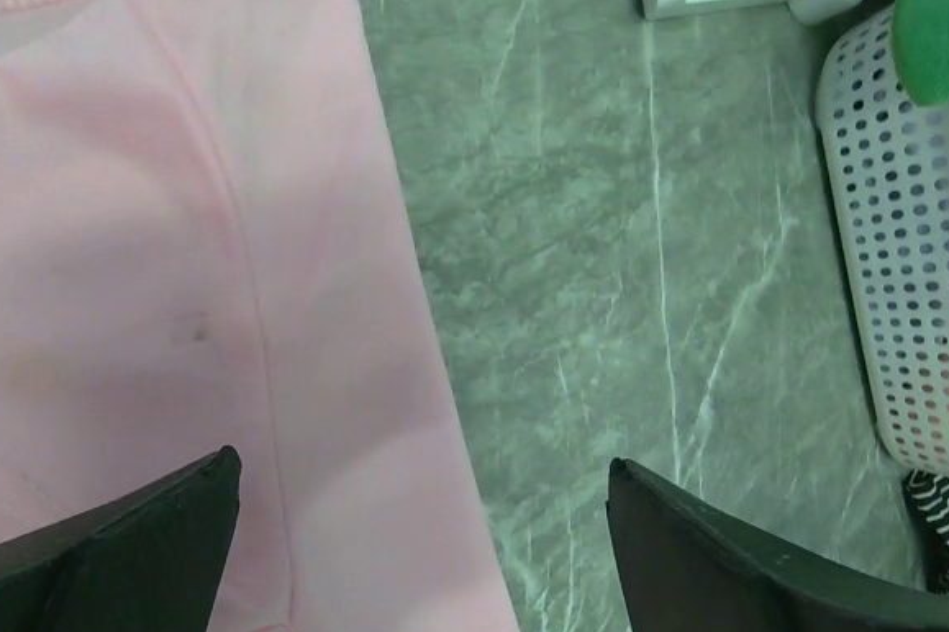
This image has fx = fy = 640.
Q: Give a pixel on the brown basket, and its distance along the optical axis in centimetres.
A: No brown basket in view, so I can't say.
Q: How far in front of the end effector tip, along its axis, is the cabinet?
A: I can't find the cabinet in this picture.
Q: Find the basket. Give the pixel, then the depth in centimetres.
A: (908, 243), 37.4 cm
